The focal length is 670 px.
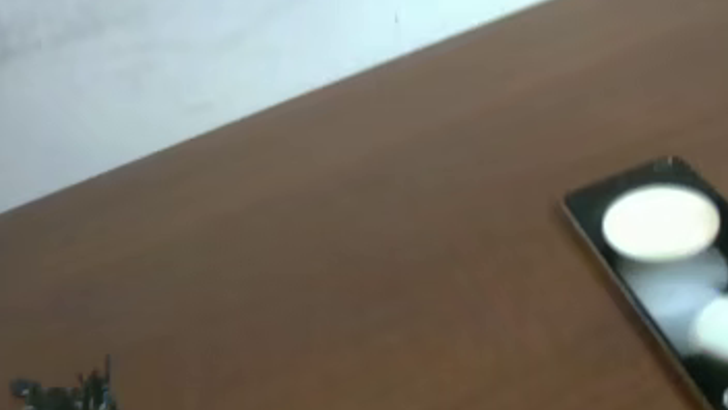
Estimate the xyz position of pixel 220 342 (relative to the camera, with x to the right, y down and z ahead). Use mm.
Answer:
(-77, 75, 380)

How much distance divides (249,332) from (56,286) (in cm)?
18.2

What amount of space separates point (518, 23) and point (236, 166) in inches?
10.71

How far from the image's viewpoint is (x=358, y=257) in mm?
398

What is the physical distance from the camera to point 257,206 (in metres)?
0.483

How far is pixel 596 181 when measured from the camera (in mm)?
379

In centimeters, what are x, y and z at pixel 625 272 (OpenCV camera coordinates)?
(12.4, 3.2, 30.7)

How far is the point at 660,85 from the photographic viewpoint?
17.01 inches

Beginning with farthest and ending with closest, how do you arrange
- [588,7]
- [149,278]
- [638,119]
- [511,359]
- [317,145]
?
[588,7], [317,145], [149,278], [638,119], [511,359]

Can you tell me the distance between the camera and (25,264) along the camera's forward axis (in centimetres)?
52.8

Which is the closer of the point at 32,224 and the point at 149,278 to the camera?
the point at 149,278

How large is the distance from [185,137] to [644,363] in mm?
452

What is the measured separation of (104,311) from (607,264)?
1.017 feet

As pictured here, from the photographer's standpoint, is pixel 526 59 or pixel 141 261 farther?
pixel 526 59

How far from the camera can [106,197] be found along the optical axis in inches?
22.61

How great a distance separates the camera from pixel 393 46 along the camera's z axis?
1.972ft

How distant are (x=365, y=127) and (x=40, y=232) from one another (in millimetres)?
271

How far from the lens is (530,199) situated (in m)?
0.386

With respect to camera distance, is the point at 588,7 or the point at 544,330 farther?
the point at 588,7

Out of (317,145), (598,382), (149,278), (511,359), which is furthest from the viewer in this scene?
(317,145)

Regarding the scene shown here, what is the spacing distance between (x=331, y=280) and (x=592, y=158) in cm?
17.2

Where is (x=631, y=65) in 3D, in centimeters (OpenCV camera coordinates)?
(19.4, -10.1, 46.6)

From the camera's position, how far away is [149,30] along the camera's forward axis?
21.95 inches
